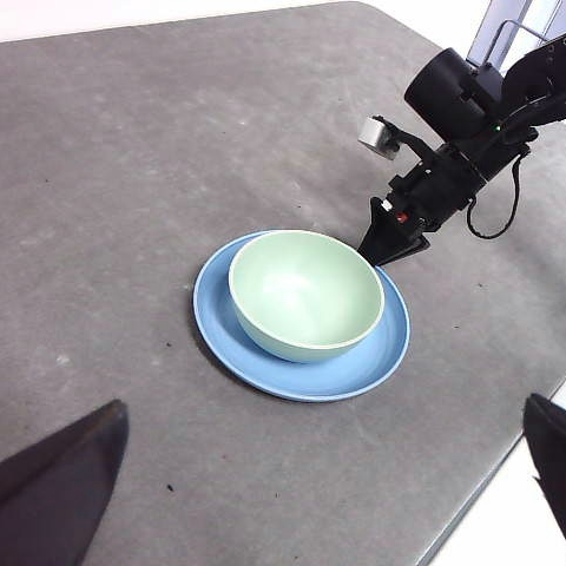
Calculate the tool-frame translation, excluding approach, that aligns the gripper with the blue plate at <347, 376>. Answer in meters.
The gripper should go 0.015 m to the right and 0.168 m down.

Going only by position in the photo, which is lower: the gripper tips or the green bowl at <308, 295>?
In the photo, the gripper tips appear lower than the green bowl at <308, 295>.

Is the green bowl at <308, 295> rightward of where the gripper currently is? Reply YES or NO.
NO.

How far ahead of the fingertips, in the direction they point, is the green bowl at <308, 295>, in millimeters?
That'd be 376 mm.

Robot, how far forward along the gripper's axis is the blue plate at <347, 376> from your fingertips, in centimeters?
Roughly 30.3 cm.

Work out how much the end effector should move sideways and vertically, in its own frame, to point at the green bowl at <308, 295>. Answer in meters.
The alignment correction needed for the green bowl at <308, 295> in the gripper's own frame is 0.021 m to the left and 0.121 m down.

